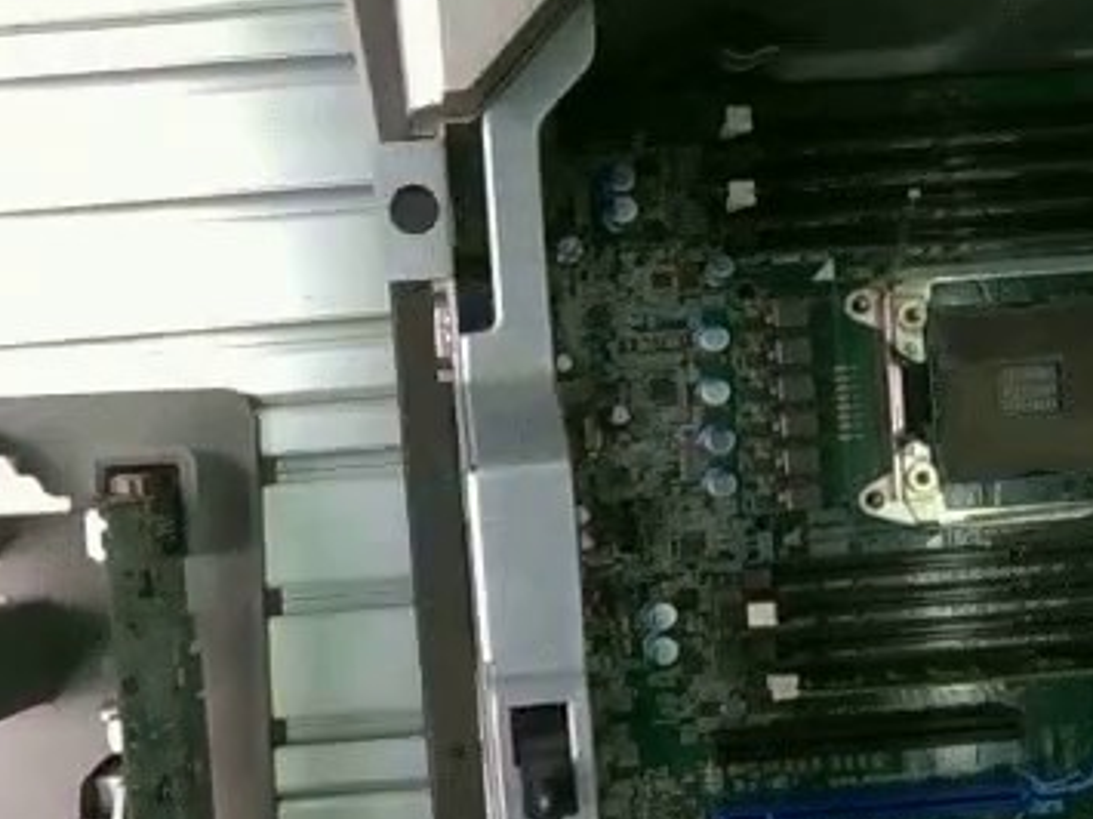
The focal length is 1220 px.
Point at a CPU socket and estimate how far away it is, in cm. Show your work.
Position in the image: (1020, 380)
Endpoints: (1007, 268), (1024, 520)
Span in the image = √((1024 − 1007)² + (520 − 268)²) = 253 px
True span ≈ 7.3 cm
Depth = focal length × true span / span in the image = 1220 × 7.3 / 253 = 35.2 cm
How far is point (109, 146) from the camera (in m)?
0.364
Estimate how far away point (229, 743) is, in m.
0.365
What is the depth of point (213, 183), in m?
0.364
